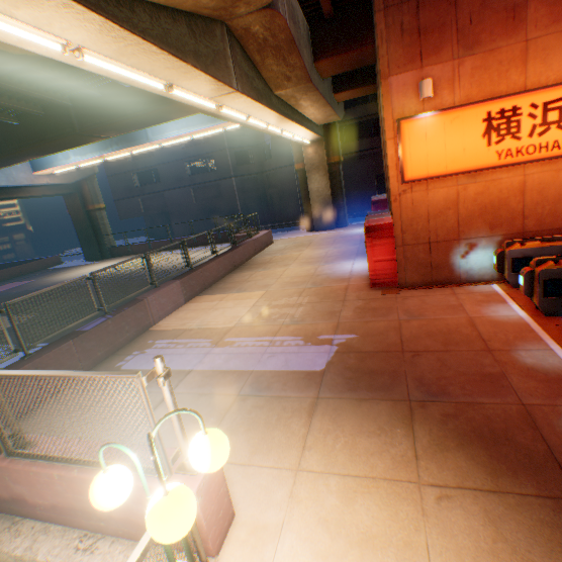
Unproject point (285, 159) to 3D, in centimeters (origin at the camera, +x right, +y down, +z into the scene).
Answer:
(48, -1277, 3353)

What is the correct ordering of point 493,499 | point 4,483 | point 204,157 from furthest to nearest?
point 204,157, point 4,483, point 493,499

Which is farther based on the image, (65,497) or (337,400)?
(337,400)

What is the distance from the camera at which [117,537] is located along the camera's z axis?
379 cm

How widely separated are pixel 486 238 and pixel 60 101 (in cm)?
1791

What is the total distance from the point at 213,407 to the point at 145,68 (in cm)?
652

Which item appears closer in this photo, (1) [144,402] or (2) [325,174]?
(1) [144,402]

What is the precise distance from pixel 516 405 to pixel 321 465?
293cm

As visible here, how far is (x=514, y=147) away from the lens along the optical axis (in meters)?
7.87

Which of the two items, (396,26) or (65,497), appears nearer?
(65,497)

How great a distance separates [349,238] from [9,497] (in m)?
17.6

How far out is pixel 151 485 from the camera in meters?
3.33

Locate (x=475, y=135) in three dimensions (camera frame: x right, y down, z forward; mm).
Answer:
(4880, -3644, 8012)

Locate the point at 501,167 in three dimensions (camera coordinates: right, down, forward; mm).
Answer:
(5570, -2876, 8074)

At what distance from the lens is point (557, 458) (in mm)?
3815

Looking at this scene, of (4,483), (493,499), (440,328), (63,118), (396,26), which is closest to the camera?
(493,499)

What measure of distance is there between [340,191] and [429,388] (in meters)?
19.2

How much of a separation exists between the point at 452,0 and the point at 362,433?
380 inches

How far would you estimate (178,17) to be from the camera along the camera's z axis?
606 centimetres

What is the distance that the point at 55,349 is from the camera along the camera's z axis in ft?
24.4

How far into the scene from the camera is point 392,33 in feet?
26.2

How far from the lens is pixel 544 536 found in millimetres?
3105

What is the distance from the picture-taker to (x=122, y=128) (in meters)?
15.8
